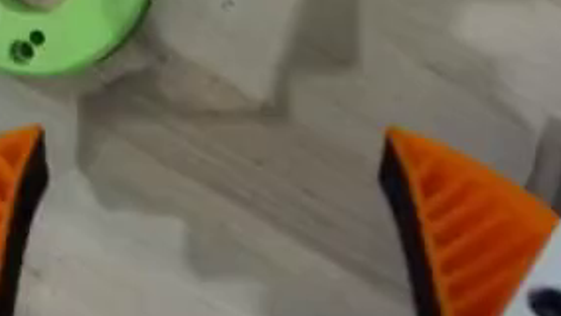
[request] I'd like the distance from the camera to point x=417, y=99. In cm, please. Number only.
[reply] 30
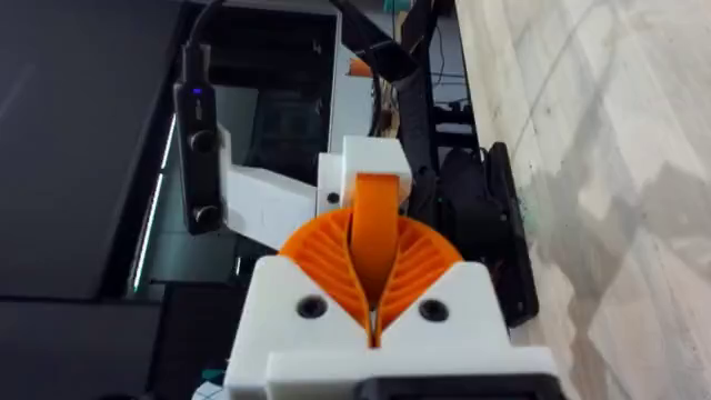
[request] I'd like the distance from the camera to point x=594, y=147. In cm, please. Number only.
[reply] 30
